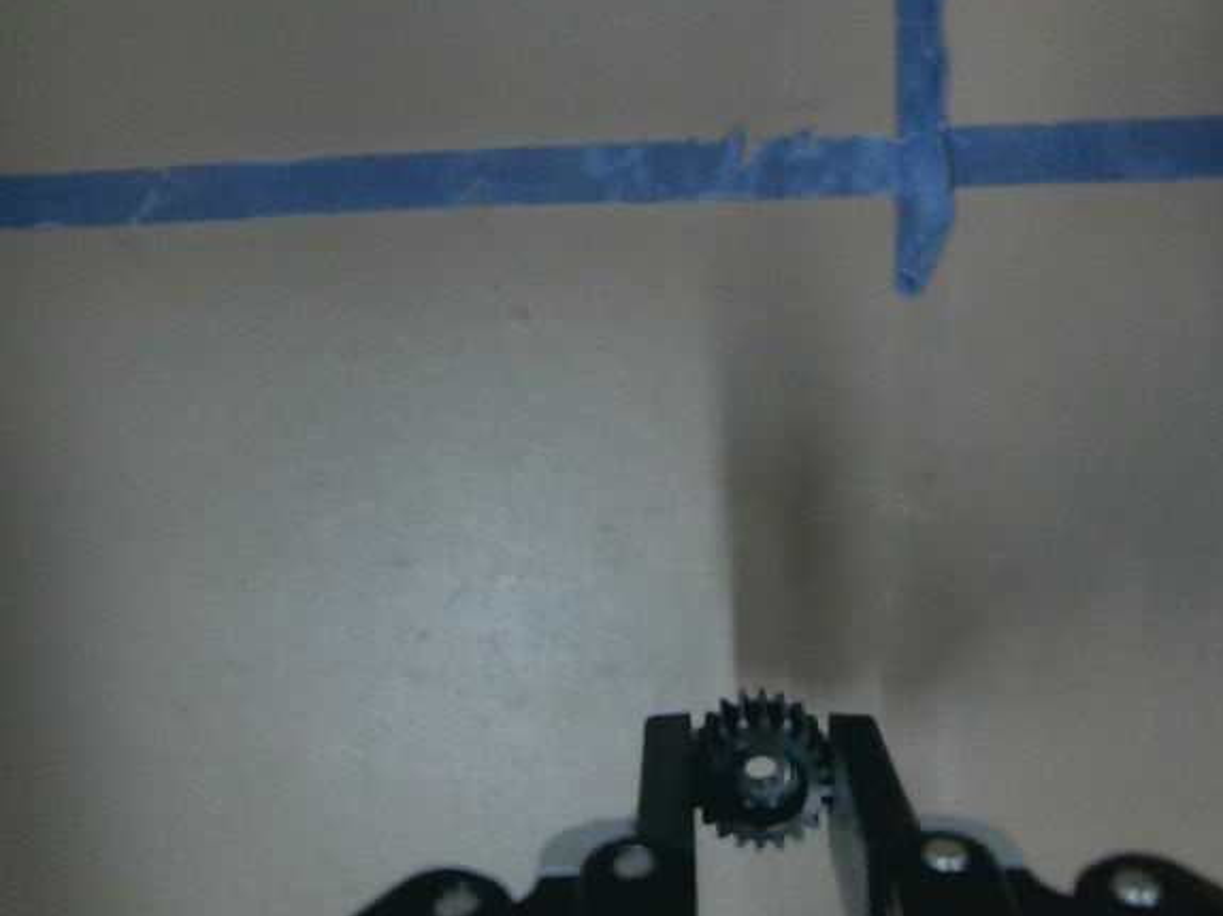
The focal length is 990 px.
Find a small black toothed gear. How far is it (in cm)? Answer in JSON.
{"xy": [763, 772], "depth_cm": 14.9}
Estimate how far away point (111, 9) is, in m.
0.180
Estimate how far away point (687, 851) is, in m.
0.119
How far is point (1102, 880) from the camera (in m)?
0.106
